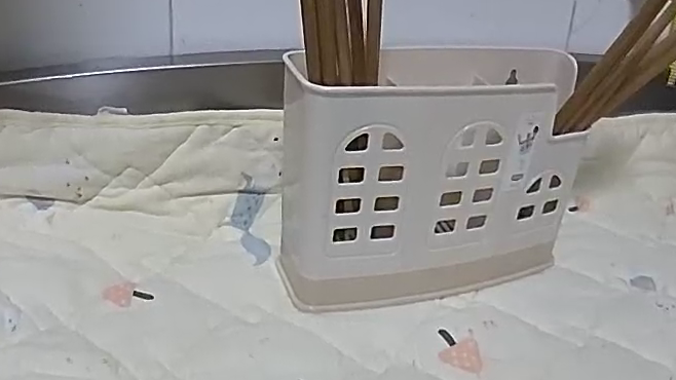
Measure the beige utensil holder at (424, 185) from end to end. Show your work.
Physical size: about 15.5 cm
Edges: (432, 48), (432, 297)
Apparent size = 297 - 48 = 249 px
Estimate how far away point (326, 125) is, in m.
0.32
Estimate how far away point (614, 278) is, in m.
0.43
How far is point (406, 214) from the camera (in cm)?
36.0
